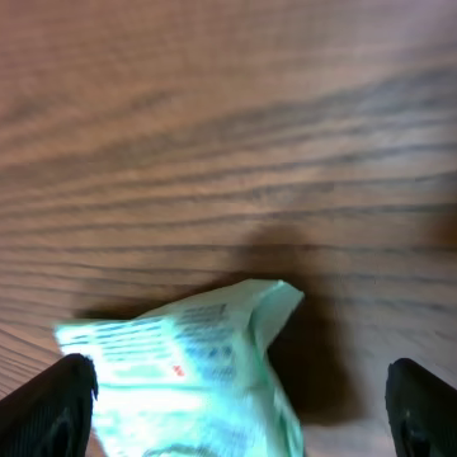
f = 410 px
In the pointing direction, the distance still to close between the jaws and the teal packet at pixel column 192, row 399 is 4 cm.
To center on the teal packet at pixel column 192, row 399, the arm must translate left.
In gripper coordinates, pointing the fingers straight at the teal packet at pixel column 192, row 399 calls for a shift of 2 cm to the left and 5 cm down.
